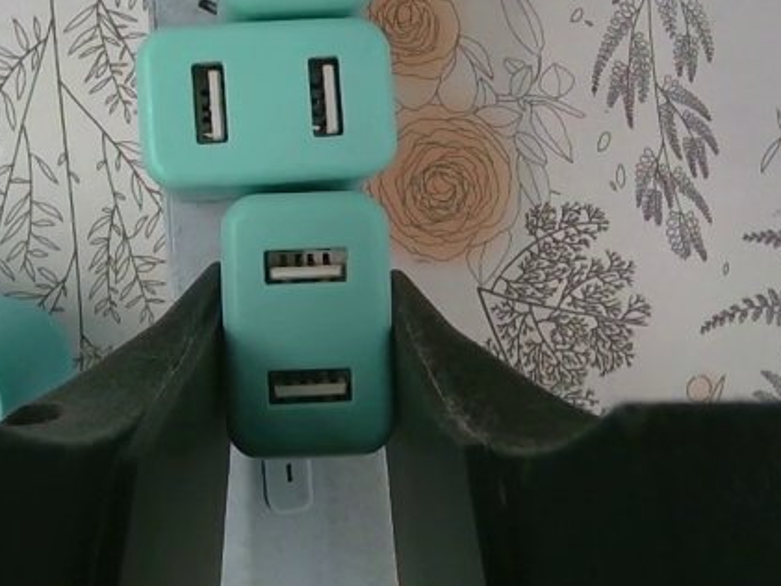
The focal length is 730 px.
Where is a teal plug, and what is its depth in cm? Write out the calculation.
Pixel: (305, 256)
Opposite edges: (223, 327), (390, 321)
Apparent size = √((390 − 223)² + (327 − 321)²) = 167 px
Actual size ≈ 2.5 cm
Distance from the camera = focal length × actual size ÷ apparent size = 730 × 2.5 ÷ 167 = 10.9 cm
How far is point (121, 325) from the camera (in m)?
0.179
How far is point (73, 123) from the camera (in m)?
0.180
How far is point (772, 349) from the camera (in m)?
0.200
